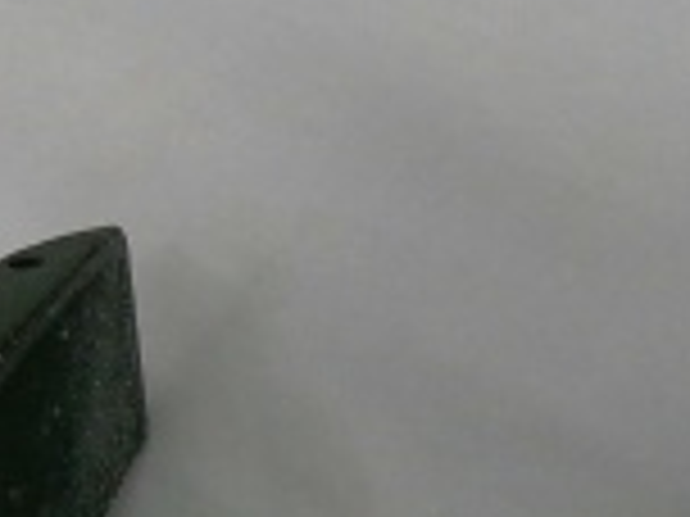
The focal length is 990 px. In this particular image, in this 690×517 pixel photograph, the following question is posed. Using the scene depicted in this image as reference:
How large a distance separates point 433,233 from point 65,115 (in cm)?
4.7

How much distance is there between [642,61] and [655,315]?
0.034m

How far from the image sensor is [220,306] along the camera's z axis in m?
0.108

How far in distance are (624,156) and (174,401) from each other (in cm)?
5.7

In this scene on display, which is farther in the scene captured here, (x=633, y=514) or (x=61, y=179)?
(x=61, y=179)

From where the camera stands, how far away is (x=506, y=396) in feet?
0.330

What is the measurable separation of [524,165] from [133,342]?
0.157 feet

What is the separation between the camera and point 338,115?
0.118 metres

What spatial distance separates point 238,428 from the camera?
10.2 centimetres

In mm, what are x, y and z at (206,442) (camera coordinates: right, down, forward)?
(-14, 18, 101)

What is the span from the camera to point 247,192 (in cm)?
11.4

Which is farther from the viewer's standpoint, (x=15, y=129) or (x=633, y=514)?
(x=15, y=129)

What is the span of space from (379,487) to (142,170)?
46mm

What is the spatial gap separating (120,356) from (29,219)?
0.034 m

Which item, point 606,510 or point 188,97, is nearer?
point 606,510

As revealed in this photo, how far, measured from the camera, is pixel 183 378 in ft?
0.343

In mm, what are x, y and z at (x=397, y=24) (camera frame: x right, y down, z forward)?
(7, -29, 123)

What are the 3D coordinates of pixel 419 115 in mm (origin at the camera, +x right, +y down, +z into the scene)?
(9, -17, 117)

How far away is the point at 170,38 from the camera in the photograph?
0.411 ft

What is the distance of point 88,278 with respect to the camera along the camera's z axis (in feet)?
0.259

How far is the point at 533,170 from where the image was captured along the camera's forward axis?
112 mm
